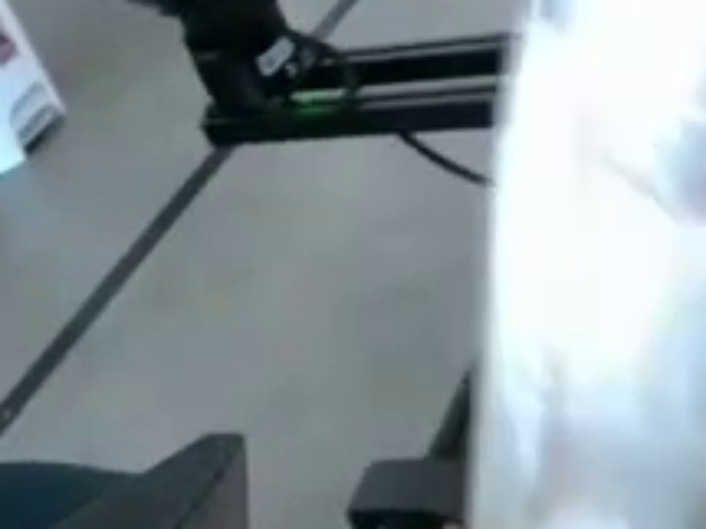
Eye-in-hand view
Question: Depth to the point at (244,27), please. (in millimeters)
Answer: The depth is 662 mm.

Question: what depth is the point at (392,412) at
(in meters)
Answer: Its depth is about 1.658 m.

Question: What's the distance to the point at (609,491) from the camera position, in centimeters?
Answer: The point at (609,491) sits about 8.2 cm away.

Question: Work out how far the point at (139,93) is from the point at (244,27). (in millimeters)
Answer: It comes to 2441 mm.

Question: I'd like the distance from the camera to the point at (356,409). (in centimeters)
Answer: That's 169.7 cm.

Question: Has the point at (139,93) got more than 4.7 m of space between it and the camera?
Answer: Nope

